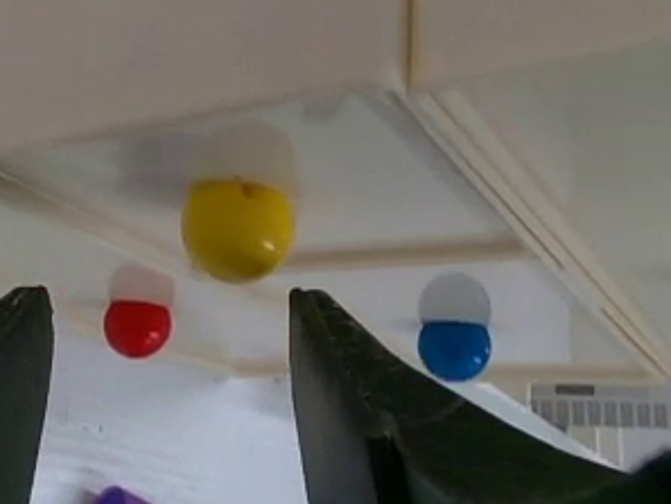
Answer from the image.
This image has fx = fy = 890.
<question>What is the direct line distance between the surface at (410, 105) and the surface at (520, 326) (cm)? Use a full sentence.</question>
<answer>The actual distance between the surface at (410, 105) and the surface at (520, 326) is close to 14.2 cm.</answer>
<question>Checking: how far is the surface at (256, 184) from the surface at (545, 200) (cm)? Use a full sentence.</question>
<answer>Going straight from the surface at (256, 184) to the surface at (545, 200) covers 4.4 cm.</answer>
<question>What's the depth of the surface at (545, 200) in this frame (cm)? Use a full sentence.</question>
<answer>The surface at (545, 200) is at a depth of 13.9 cm.</answer>
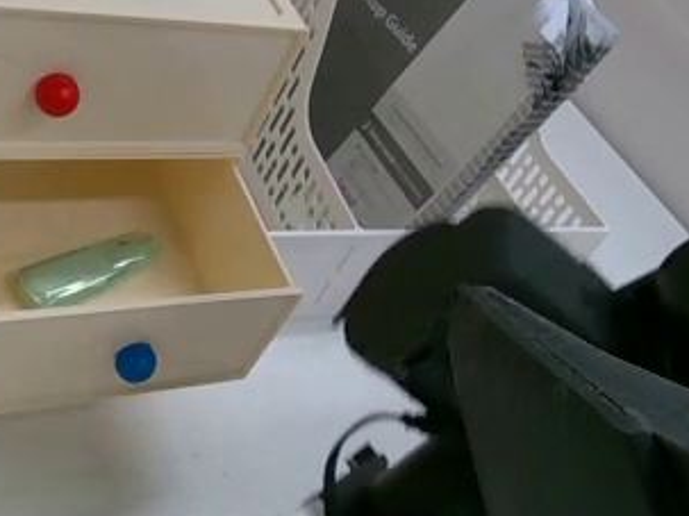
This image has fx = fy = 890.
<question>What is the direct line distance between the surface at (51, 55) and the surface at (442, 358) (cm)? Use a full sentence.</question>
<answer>The actual distance between the surface at (51, 55) and the surface at (442, 358) is close to 20.0 cm.</answer>
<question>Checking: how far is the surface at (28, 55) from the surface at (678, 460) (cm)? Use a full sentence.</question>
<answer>Going straight from the surface at (28, 55) to the surface at (678, 460) covers 32.6 cm.</answer>
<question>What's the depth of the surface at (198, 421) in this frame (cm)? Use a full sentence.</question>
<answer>The surface at (198, 421) is at a depth of 53.5 cm.</answer>
